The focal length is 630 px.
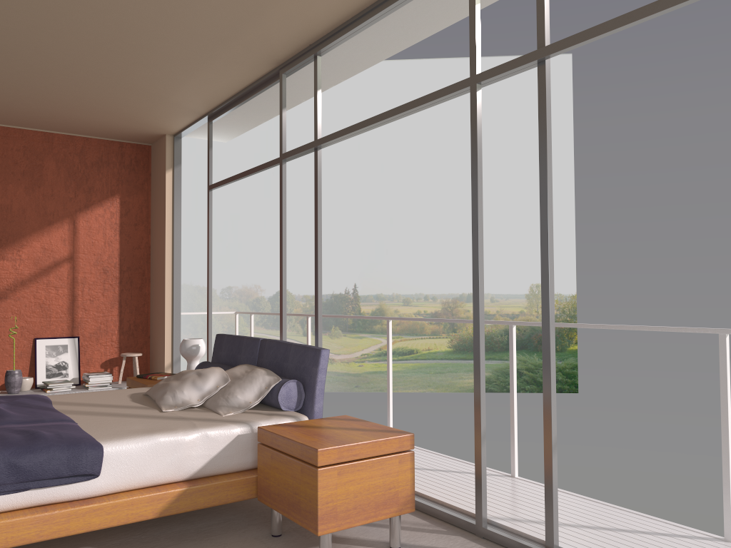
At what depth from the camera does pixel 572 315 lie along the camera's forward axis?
23.4 m

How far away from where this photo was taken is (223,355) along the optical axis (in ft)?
16.3

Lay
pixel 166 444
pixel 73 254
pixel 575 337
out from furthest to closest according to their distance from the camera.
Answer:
pixel 575 337 > pixel 73 254 > pixel 166 444

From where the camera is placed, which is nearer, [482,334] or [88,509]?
[88,509]

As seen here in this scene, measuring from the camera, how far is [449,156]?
24.0 meters

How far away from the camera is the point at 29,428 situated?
3.20 m

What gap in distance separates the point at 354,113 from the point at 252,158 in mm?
4337

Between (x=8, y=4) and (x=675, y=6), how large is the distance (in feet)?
12.9

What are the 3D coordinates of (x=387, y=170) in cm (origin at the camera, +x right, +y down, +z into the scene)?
(83, -394, 2418)

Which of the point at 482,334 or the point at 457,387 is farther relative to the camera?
the point at 457,387

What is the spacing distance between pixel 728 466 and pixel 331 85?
428 centimetres

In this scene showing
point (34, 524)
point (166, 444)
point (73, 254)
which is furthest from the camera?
point (73, 254)

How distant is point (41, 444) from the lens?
2874mm

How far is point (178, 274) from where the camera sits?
735 centimetres

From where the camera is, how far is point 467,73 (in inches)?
948

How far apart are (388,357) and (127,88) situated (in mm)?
3390

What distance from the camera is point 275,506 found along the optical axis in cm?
317

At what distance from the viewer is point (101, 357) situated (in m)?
7.41

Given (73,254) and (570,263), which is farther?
(570,263)

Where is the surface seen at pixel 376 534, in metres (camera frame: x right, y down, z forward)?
(0.06, 1.37, 3.33)

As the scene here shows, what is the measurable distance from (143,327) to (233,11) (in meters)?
4.60

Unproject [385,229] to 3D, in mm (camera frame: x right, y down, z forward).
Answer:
(748, -1700, 24117)

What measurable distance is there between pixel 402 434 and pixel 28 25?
3.81m
